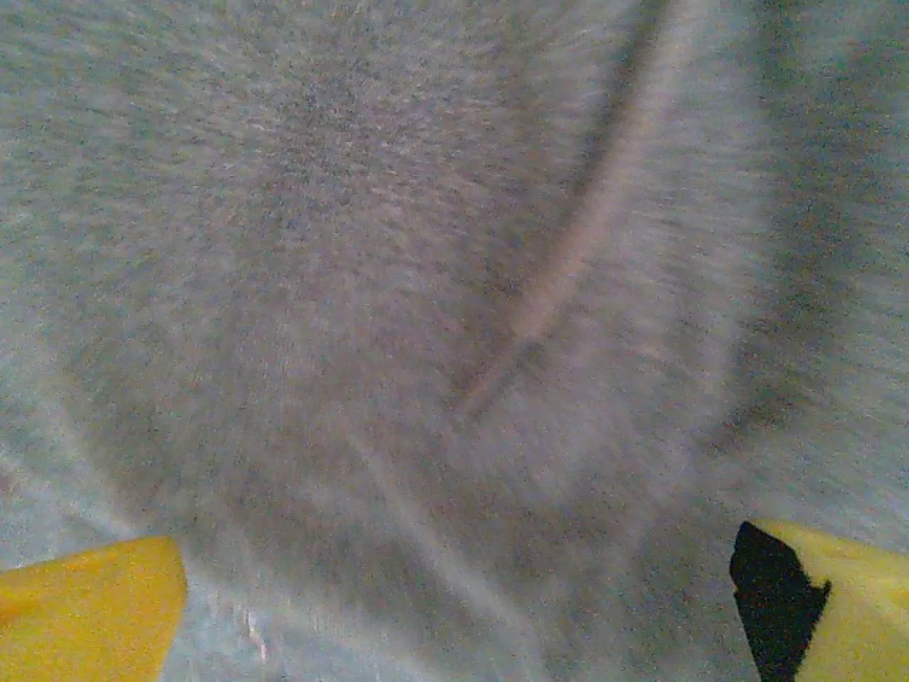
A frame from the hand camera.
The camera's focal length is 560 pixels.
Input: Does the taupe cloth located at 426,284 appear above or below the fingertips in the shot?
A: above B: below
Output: A
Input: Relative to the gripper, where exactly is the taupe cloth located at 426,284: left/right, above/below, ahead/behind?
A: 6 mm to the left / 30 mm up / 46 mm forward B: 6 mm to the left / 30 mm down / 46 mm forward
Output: A
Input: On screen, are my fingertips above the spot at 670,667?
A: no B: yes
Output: B
